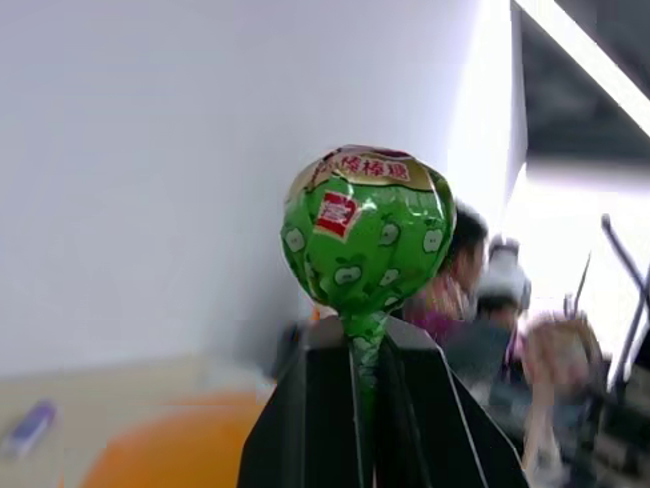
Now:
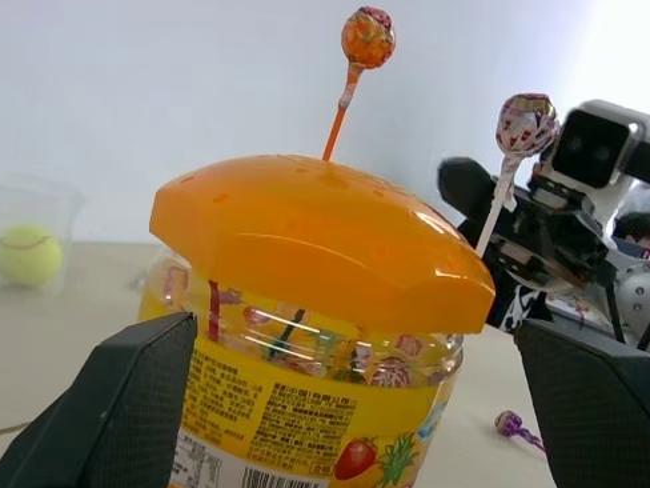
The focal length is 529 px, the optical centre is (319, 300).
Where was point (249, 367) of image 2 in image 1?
out of view
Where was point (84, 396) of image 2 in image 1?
on the gripper
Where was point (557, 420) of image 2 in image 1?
on the gripper
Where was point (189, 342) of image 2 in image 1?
on the gripper
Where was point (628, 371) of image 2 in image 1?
on the gripper
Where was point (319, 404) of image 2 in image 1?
out of view
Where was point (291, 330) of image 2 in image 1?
out of view
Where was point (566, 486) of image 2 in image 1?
on the gripper
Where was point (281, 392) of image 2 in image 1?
out of view
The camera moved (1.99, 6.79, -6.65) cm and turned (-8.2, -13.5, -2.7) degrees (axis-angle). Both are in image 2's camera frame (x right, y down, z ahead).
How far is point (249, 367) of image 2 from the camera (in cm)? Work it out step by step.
Same point in image 1: out of view, so can't triangulate
Depth by eye ≈ 14.7 cm
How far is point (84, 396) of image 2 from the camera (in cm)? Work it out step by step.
Same point in image 1: it moves with the camera, so can't triangulate
Depth by eye ≈ 6.6 cm
